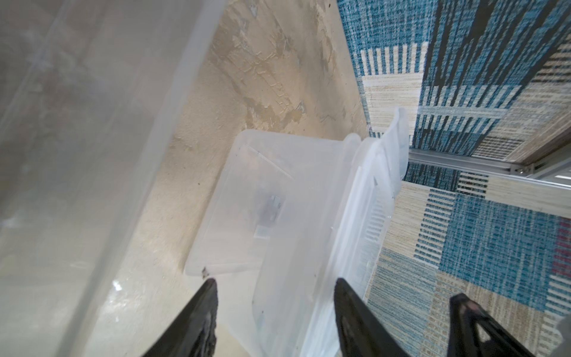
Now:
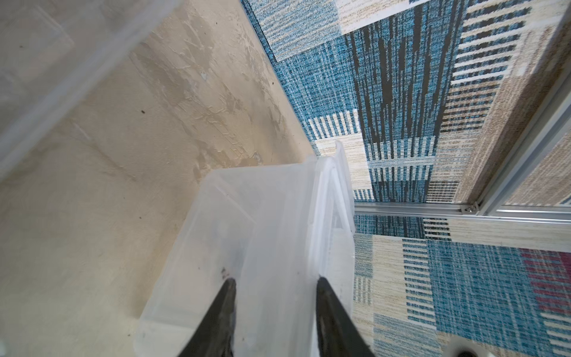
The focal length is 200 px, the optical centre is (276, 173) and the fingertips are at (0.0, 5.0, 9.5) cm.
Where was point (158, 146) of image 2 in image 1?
[210, 111]
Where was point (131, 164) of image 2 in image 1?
[188, 134]
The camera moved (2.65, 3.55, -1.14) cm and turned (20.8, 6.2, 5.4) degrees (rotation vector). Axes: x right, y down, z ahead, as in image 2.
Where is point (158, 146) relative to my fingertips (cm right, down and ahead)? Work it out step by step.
Same point in image 1: (210, 111)
Lens distortion: small
Without the rotation = (210, 111) rotated by (-20.8, -6.2, -5.4) degrees = (186, 192)
Disparity in y = 192 - 146 = 46 px
Pixels from centre = 192 - 173 = 19 px
Depth = (focal length * move down - pixels from centre * move ahead) / disparity = (200 * 3.55 - 19 * (-1.14)) / 46 = (710 - (-21.66)) / 46 = 731.66 / 46 = 15.9 cm
Right of the camera ≈ -9.3 cm
Down from the camera ≈ -2.0 cm
From the fingertips = (right, down, depth) - fingertips = (-9.3, -2.0, 15.9) - (0.0, 5.0, 9.5) = (-9.3, -7.0, 6.4) cm
If I closed now, would that point be between the fingertips? no
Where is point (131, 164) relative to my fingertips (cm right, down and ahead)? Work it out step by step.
Same point in image 1: (188, 134)
Lens distortion: small
Without the rotation = (188, 134) rotated by (-20.8, -6.2, -5.4) degrees = (160, 217)
Disparity in y = 217 - 164 = 53 px
Pixels from centre = 217 - 173 = 44 px
Depth = (focal length * move down - pixels from centre * move ahead) / disparity = (200 * 3.55 - 44 * (-1.14)) / 53 = (710 - (-50.16)) / 53 = 760.16 / 53 = 14.3 cm
Right of the camera = (x - centre x) * depth / focal length = (131 - 276) * 14.3 / 200 = -10.4 cm
Down from the camera = (y - centre y) * depth / focal length = (164 - 173) * 14.3 / 200 = -0.6 cm
From the fingertips = (right, down, depth) - fingertips = (-10.4, -0.6, 14.3) - (0.0, 5.0, 9.5) = (-10.4, -5.6, 4.8) cm
If I closed now, would that point be between the fingertips? no
